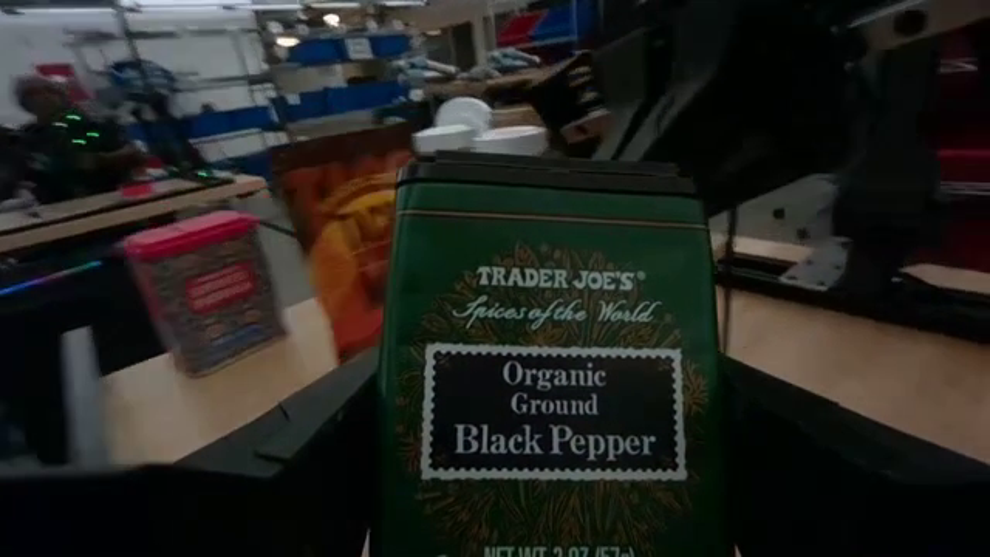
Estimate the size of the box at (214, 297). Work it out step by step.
Real size ≈ 8.7 cm
Edges: (185, 220), (237, 358)
Size in the image = √((237 − 185)² + (358 − 220)²) = 147 px
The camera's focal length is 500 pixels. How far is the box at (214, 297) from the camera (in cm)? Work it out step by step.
Depth = focal length × real size ÷ size in the image = 500 × 8.7 ÷ 147 = 29.6 cm
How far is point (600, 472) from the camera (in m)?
0.081
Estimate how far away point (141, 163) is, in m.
2.504
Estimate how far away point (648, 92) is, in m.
0.162
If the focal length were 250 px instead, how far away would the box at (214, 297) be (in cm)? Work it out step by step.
Depth = focal length × real size ÷ size in the image = 250 × 8.7 ÷ 147 = 14.8 cm
